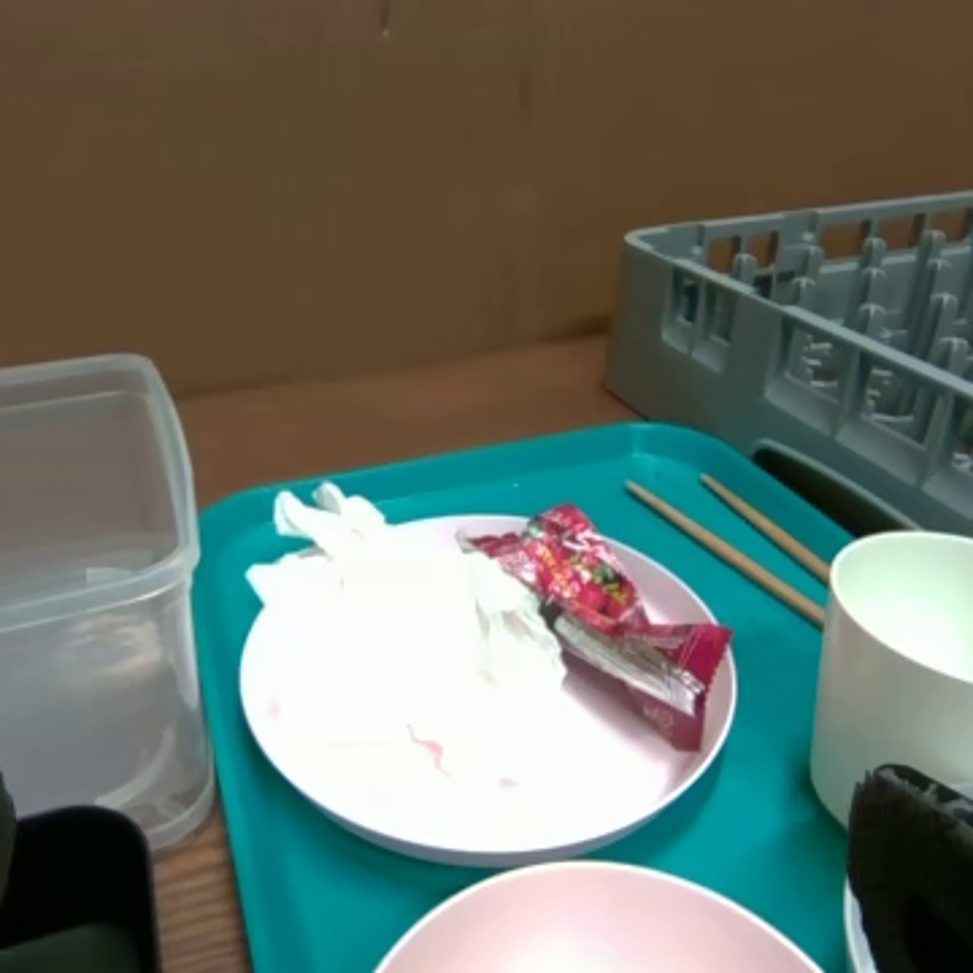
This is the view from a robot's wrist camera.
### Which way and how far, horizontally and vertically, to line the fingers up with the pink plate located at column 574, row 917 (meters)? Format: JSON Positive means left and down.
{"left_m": -0.038, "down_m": 0.132}

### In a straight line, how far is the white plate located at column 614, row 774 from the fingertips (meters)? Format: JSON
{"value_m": 0.232}

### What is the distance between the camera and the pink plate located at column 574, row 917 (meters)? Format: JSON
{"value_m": 0.232}

